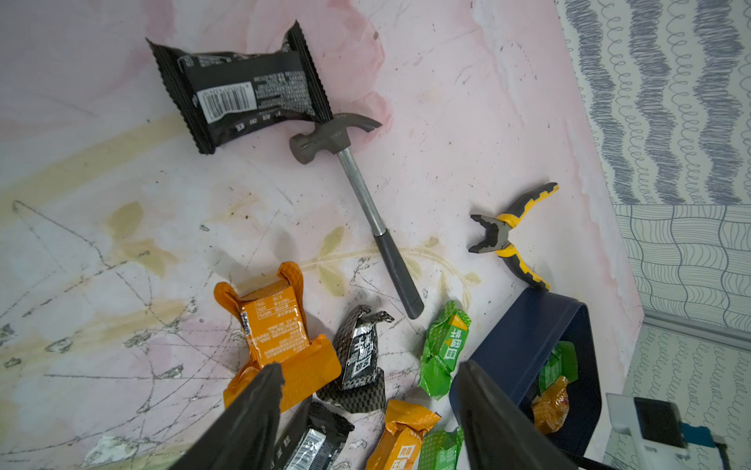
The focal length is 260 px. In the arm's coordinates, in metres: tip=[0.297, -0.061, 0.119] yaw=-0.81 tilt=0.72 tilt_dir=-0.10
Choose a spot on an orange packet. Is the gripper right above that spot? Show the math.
Orange packet: at (280, 329)
Spot straight below the gripper: (296, 312)
Gap right in the picture ≈ -0.009 m
Gap up in the picture ≈ -0.008 m
Picture right, in the arm's axes = (cos(yaw), sin(yaw)) = (cos(-0.81), sin(-0.81)) = (0.689, -0.724)
Picture up, in the arm's axes = (-sin(yaw), cos(yaw)) = (0.724, 0.689)
Move = gap right × picture right + gap up × picture up = -0.009 × (0.689, -0.724) + (-0.008) × (0.724, 0.689) = (-0.012, 0.001) m
New position = tip + move = (0.297, -0.061) + (-0.012, 0.001) = (0.285, -0.060) m
Length of the move = √((-0.012)² + 0.001²) = 0.012 m
Lined up (within 0.02 m)? 0.012 < 0.02, so yes
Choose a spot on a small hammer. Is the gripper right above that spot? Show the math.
Small hammer: at (366, 203)
Spot straight below the gripper: (296, 312)
Gap right in the picture ≈ 0.054 m
Gap up in the picture ≈ 0.066 m
Picture right, in the arm's axes = (cos(yaw), sin(yaw)) = (cos(-0.81), sin(-0.81)) = (0.689, -0.724)
Picture up, in the arm's axes = (-sin(yaw), cos(yaw)) = (0.724, 0.689)
Move = gap right × picture right + gap up × picture up = 0.054 × (0.689, -0.724) + 0.066 × (0.724, 0.689) = (0.085, 0.006) m
New position = tip + move = (0.297, -0.061) + (0.085, 0.006) = (0.382, -0.055) m
Length of the move = √(0.085² + 0.006²) = 0.085 m
Lined up (within 0.02 m)? 0.085 ≥ 0.02, so no
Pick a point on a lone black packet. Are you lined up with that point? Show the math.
Lone black packet: at (244, 93)
Spot straight below the gripper: (296, 312)
Gap right in the picture ≈ -0.029 m
Gap up in the picture ≈ 0.115 m
Picture right, in the arm's axes = (cos(yaw), sin(yaw)) = (cos(-0.81), sin(-0.81)) = (0.689, -0.724)
Picture up, in the arm's axes = (-sin(yaw), cos(yaw)) = (0.724, 0.689)
Move = gap right × picture right + gap up × picture up = -0.029 × (0.689, -0.724) + 0.115 × (0.724, 0.689) = (0.063, 0.100) m
New position = tip + move = (0.297, -0.061) + (0.063, 0.100) = (0.360, 0.039) m
Length of the move = √(0.063² + 0.100²) = 0.118 m
Lined up (within 0.02 m)? 0.118 ≥ 0.02, so no
